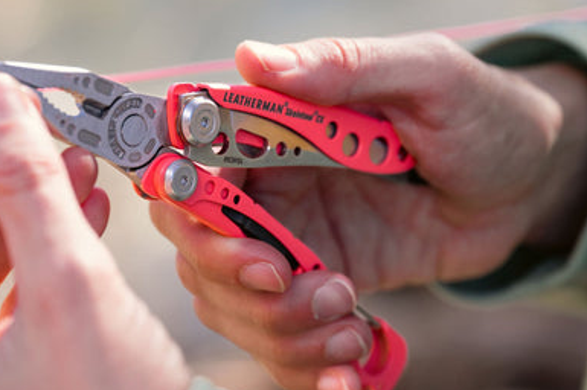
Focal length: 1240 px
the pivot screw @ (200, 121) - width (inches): 0.6
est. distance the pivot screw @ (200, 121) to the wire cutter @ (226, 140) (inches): 0.7
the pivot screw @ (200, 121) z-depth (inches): 14.5
